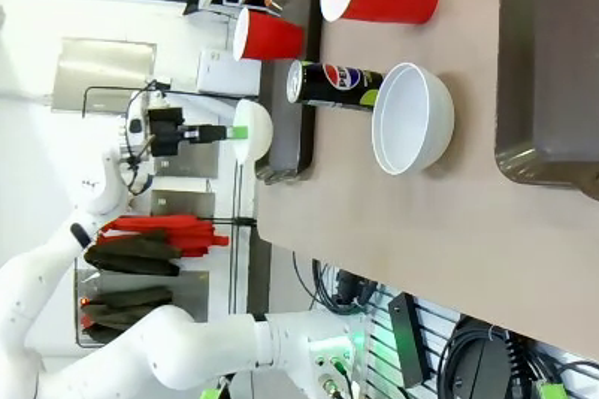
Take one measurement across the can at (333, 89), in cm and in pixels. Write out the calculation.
Real size: about 4.9 cm
Edges: (331, 106), (336, 66)
Size in pixels = sqrt((336 - 331)^2 + (106 - 66)^2) = 40 px
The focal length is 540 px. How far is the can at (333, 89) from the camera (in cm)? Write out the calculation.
Depth = focal length * real size / size in pixels = 540 * 4.9 / 40 = 66.2 cm
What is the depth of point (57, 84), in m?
3.299
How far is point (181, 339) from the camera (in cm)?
90.8
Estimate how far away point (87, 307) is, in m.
3.695
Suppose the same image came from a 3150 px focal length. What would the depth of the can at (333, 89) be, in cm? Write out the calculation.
Depth = focal length * real size / size in pixels = 3150 * 4.9 / 40 = 385.9 cm
